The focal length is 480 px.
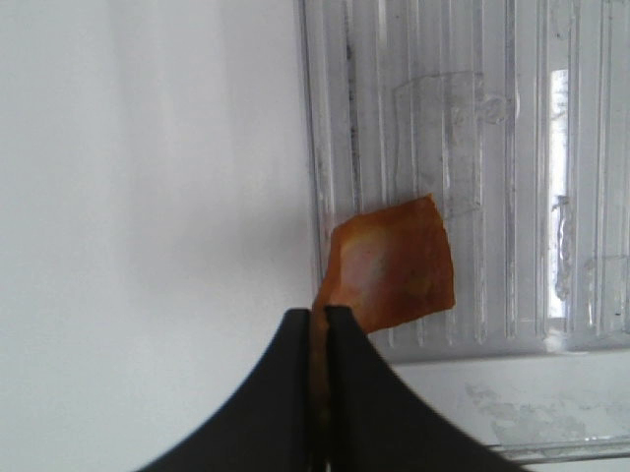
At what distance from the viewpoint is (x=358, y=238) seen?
0.571 feet

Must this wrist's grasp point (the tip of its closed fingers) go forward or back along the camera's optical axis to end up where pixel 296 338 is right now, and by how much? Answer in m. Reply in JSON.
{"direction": "back", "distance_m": 0.022}

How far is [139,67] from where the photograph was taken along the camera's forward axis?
17.0 centimetres

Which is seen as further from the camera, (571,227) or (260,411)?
(571,227)

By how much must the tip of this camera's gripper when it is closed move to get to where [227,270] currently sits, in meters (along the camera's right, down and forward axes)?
(-0.032, -0.011, 0.060)

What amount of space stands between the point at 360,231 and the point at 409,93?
52 mm

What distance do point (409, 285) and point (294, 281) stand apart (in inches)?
1.67

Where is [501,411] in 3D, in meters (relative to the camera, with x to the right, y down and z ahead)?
(0.073, 0.077, 0.191)

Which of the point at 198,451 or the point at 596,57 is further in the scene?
the point at 596,57

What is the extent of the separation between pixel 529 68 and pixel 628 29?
3.6cm

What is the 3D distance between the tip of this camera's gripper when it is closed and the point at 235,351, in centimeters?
7.4

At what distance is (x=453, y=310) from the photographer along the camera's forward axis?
184 mm

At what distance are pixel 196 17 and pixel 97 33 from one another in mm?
34

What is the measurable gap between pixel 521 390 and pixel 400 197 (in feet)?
0.29

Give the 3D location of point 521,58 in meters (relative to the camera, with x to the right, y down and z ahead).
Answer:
(0.072, -0.054, 0.171)

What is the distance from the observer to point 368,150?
0.17 meters

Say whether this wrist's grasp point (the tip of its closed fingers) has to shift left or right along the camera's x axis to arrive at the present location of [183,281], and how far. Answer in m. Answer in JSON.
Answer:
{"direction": "left", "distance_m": 0.048}

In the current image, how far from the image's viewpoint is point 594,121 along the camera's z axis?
174mm

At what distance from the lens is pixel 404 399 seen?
0.254 ft

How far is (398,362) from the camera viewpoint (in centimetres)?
18.7

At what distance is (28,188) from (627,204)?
21.7 centimetres

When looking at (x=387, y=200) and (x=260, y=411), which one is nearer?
(x=260, y=411)

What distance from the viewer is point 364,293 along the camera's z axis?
17.6 centimetres

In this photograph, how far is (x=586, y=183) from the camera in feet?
0.58

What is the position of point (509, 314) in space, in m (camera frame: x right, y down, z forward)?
(0.074, 0.038, 0.185)
